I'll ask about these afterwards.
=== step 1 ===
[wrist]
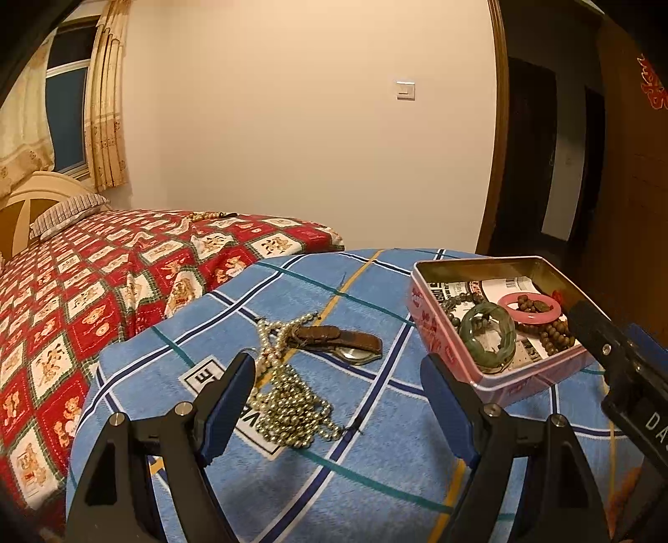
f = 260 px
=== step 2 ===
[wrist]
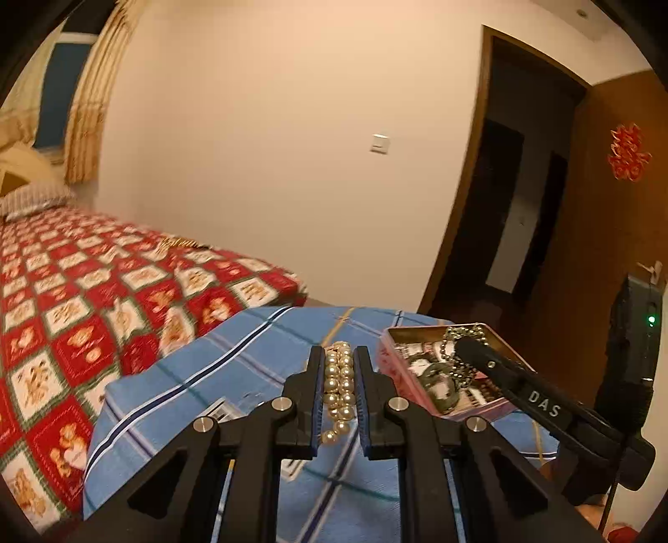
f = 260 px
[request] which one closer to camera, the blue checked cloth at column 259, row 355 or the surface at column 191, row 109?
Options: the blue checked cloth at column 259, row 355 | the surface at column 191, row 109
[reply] the blue checked cloth at column 259, row 355
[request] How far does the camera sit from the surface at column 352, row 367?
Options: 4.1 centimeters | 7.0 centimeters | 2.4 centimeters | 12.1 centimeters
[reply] 12.1 centimeters
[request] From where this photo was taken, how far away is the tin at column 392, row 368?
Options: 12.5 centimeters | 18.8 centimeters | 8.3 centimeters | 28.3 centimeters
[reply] 28.3 centimeters
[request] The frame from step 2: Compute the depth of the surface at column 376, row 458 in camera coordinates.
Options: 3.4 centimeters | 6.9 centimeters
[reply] 6.9 centimeters
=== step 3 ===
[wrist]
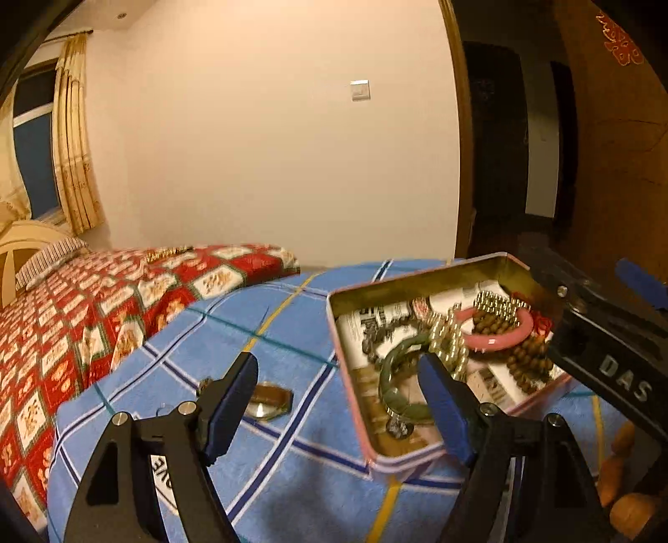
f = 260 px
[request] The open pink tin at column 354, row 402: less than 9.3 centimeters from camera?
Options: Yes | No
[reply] No
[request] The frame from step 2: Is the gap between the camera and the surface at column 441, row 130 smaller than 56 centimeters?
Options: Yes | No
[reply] No
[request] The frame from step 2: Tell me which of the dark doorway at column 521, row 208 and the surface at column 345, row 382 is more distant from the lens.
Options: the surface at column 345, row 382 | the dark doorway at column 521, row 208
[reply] the dark doorway at column 521, row 208
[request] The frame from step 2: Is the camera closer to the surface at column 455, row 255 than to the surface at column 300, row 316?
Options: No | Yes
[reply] No
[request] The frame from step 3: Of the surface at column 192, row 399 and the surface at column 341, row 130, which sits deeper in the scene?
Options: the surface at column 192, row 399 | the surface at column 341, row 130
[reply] the surface at column 341, row 130
